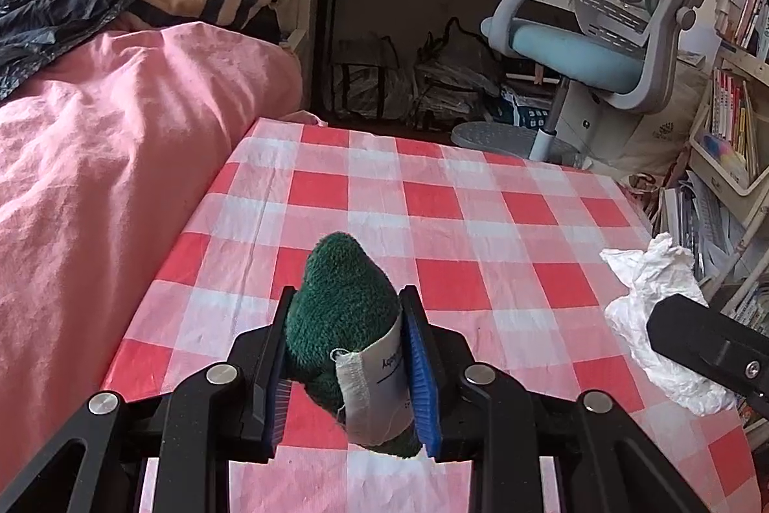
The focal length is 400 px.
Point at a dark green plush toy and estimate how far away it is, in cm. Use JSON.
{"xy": [346, 304], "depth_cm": 9.3}
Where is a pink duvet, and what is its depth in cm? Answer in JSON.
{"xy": [54, 255], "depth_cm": 22.0}
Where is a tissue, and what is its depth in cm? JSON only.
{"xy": [659, 272], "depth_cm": 8.9}
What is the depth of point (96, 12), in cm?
49.4
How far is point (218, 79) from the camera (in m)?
0.48
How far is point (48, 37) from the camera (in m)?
0.43
